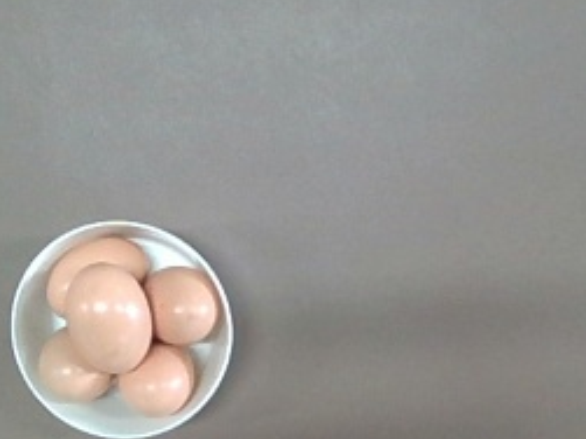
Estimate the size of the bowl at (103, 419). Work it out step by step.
Physical size ≈ 12.1 cm
Edge pixels: (12, 330), (232, 330)
Size in the image = 232 - 12 = 220 px
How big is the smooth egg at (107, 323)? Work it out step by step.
Physical size ≈ 5.6 cm
Edge pixels: (107, 265), (107, 372)
Size in the image = 372 - 265 = 107 px
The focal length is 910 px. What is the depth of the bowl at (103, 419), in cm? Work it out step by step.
Distance from the camera = focal length * physical size / size in the image = 910 * 12.1 / 220 = 50.0 cm
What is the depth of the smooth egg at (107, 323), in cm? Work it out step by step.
Distance from the camera = focal length * physical size / size in the image = 910 * 5.6 / 107 = 47.6 cm
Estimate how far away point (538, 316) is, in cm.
53.0
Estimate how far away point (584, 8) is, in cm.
49.8
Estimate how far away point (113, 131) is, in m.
0.511
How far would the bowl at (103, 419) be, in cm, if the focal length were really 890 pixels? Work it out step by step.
Distance from the camera = focal length * physical size / size in the image = 890 * 12.1 / 220 = 49.0 cm
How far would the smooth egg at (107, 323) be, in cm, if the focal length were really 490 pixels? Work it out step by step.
Distance from the camera = focal length * physical size / size in the image = 490 * 5.6 / 107 = 25.6 cm
